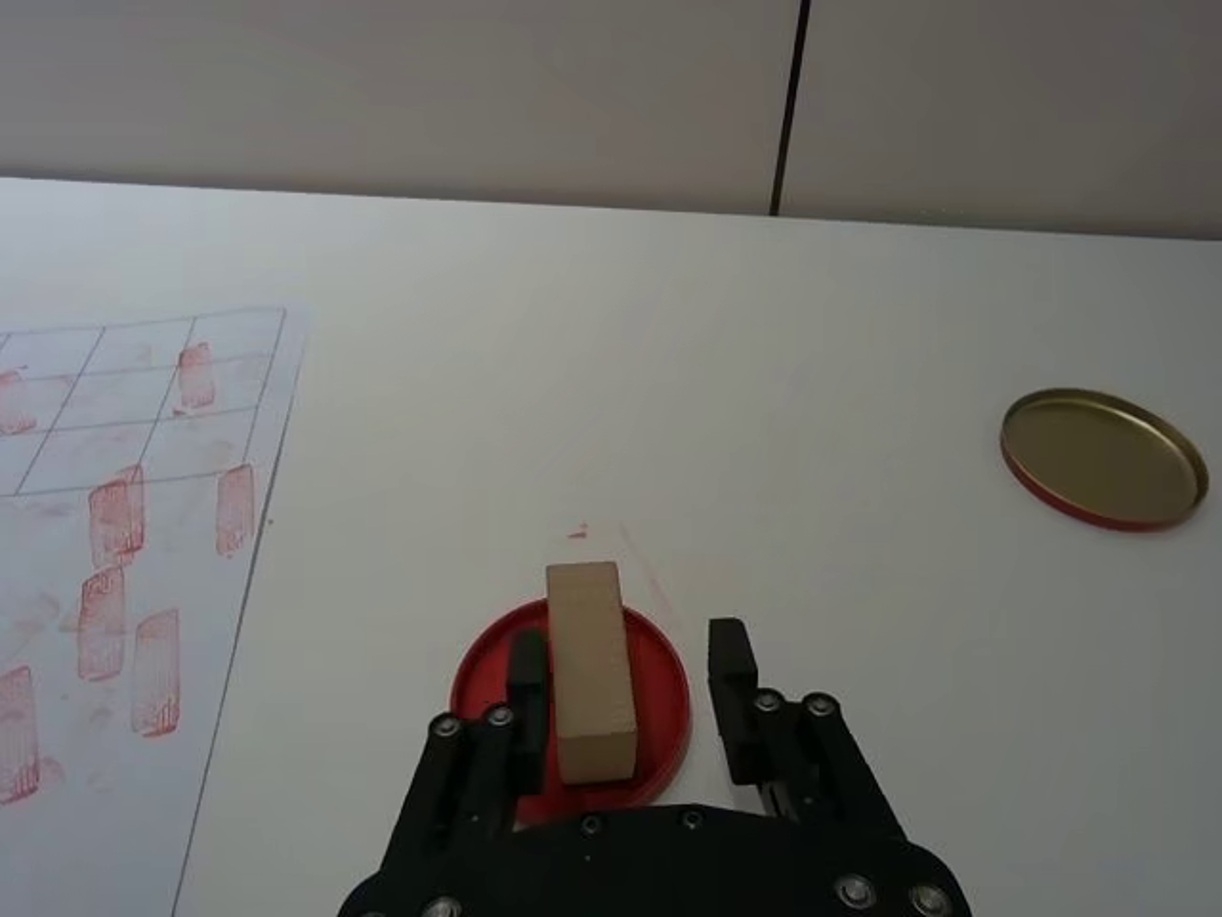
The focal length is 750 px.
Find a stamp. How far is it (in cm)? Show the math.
Pixel: (590, 669)
Edge pixels: (585, 564), (599, 781)
Span in the image = √((599 − 585)² + (781 − 564)²) = 217 px
Physical span ≈ 5.3 cm
Distance = focal length × physical span / span in the image = 750 × 5.3 / 217 = 18.3 cm
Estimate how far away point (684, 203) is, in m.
0.379
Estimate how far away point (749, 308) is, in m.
0.324
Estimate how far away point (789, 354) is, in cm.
30.7
